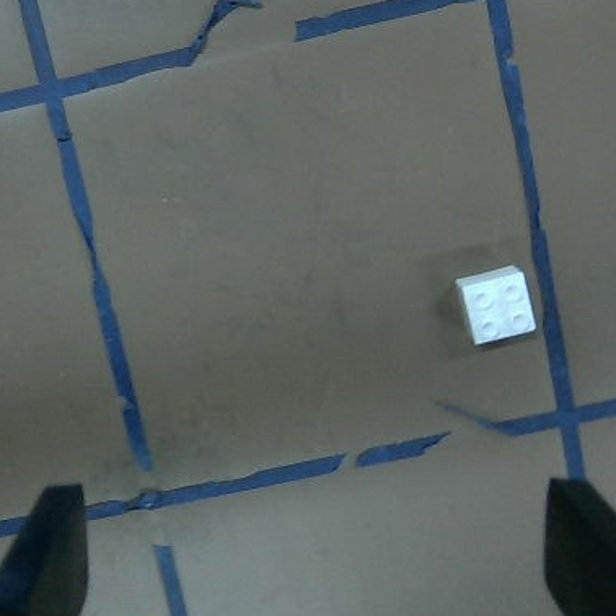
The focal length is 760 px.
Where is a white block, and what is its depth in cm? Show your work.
Pixel: (497, 300)
Endpoints: (488, 273), (505, 338)
Size in the image = √((505 - 488)² + (338 - 273)²) = 67 px
True size ≈ 3.4 cm
Distance = focal length · true size / size in the image = 760 · 3.4 / 67 = 38.6 cm
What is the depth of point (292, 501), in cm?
39.9
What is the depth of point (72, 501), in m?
0.14
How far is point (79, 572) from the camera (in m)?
0.14
